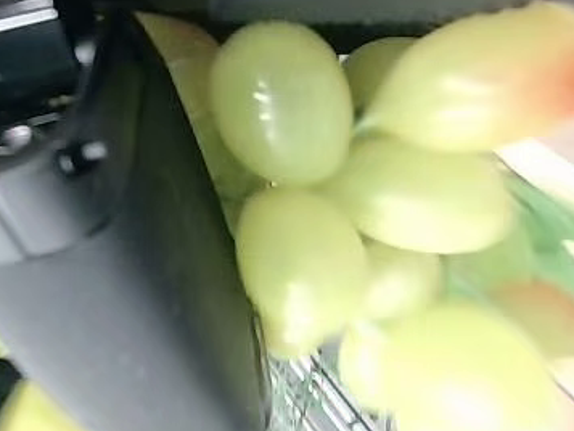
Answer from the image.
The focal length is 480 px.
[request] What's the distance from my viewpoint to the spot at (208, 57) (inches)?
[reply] 3.1 in
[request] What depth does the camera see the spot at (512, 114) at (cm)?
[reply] 7.0 cm
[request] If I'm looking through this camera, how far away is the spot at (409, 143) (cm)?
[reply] 8.1 cm
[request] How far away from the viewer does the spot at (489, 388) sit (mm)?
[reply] 90 mm
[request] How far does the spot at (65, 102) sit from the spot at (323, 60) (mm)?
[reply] 37 mm
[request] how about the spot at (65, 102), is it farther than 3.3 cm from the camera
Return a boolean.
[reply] true
